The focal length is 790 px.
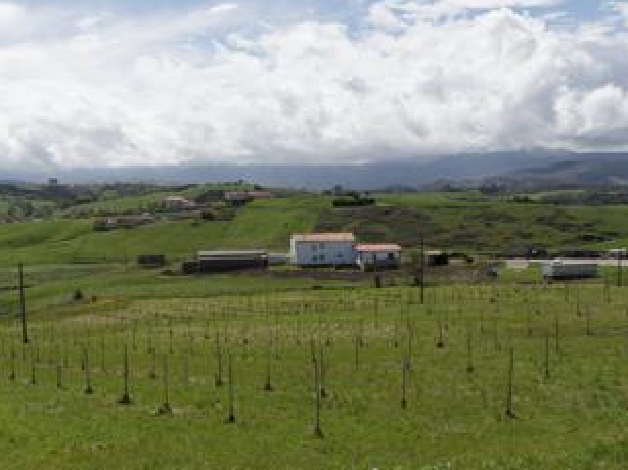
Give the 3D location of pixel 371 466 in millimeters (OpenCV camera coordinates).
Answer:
(1354, 5549, 18820)

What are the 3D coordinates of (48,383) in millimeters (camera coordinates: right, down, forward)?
(-13968, 7805, 40267)

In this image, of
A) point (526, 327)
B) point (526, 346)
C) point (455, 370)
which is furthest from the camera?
point (526, 327)

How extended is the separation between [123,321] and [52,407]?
44.1 metres

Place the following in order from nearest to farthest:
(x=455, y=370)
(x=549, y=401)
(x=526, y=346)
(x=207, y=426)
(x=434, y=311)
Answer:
(x=207, y=426), (x=549, y=401), (x=455, y=370), (x=526, y=346), (x=434, y=311)

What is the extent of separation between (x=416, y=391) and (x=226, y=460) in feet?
49.5

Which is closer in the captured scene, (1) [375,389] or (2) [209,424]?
(2) [209,424]

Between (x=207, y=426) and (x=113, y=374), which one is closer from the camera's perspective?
(x=207, y=426)

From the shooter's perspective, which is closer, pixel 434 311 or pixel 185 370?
pixel 185 370

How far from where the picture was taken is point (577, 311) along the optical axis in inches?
2505

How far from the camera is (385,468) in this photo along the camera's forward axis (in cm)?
1810

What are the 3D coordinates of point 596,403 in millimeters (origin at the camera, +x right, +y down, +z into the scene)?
(10889, 6612, 31669)

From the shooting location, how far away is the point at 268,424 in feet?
90.6

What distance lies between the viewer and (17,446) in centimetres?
2339

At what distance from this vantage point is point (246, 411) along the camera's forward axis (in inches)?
1181

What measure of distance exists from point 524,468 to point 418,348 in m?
31.2

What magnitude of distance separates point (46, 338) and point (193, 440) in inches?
1835

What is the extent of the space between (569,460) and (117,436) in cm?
1376

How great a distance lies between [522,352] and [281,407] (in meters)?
19.3

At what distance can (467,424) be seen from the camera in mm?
28180

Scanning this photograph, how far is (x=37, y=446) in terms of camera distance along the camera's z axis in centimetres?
2341

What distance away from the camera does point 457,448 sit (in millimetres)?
24046

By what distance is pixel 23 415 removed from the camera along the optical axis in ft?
95.0
